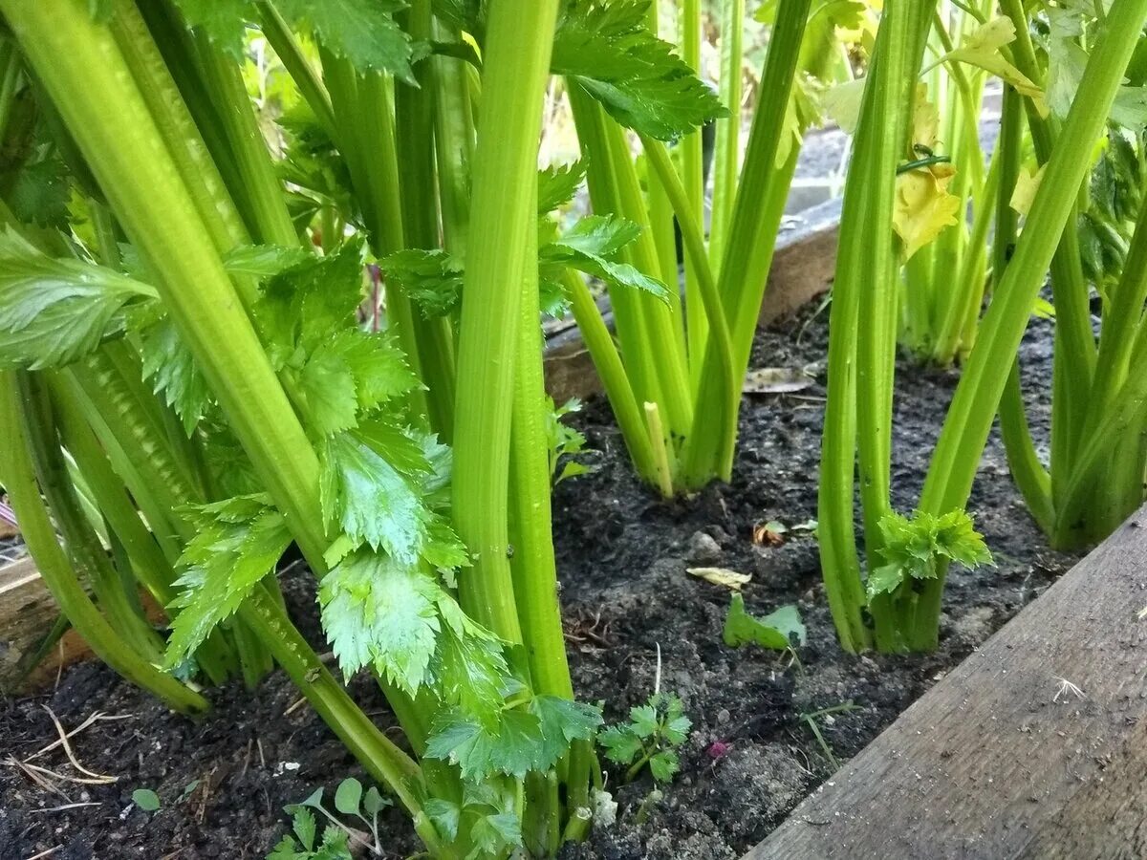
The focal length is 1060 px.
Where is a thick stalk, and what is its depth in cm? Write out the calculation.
Position in the image: (612, 375)
Edge pixels: (568, 269), (653, 481)
Size in the image = √((653 − 568)² + (481 − 269)²) = 228 px
Real size ≈ 13.8 cm
Distance = focal length × real size / size in the image = 1060 × 13.8 / 228 = 64.2 cm
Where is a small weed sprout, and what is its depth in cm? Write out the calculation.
Position in the image: (649, 738)
Edge pixels: (618, 763), (683, 706)
Size in the image = √((683 − 618)² + (763 − 706)²) = 86 px
Real size ≈ 3.7 cm
Distance = focal length × real size / size in the image = 1060 × 3.7 / 86 = 45.6 cm
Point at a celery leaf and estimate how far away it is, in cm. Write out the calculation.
Position in the image: (224, 567)
Edge pixels: (166, 667), (263, 495)
Size in the image = √((263 − 166)² + (667 − 495)²) = 197 px
Real size ≈ 6.2 cm
Distance = focal length × real size / size in the image = 1060 × 6.2 / 197 = 33.4 cm
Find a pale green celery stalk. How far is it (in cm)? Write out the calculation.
Position in the image: (537, 554)
Edge pixels: (528, 224), (551, 852)
Size in the image = √((551 − 528)² + (852 − 224)²) = 628 px
Real size ≈ 22.1 cm
Distance = focal length × real size / size in the image = 1060 × 22.1 / 628 = 37.3 cm
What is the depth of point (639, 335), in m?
0.637
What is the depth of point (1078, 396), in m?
0.543
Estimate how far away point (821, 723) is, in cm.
47.2
